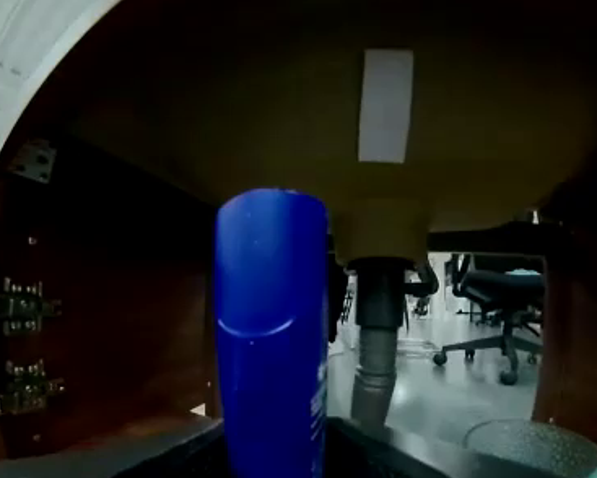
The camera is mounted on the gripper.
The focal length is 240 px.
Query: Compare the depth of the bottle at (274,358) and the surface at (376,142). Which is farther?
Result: The surface at (376,142) lies farther out.
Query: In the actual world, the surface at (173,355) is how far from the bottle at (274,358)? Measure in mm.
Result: Just about 335 millimeters.
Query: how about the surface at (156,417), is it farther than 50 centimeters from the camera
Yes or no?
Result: No.
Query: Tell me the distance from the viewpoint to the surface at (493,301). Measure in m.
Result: 0.880 meters.
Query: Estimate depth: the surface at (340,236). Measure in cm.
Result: About 18.4 centimeters from the camera.
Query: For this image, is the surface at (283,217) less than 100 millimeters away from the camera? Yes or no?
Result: Yes.
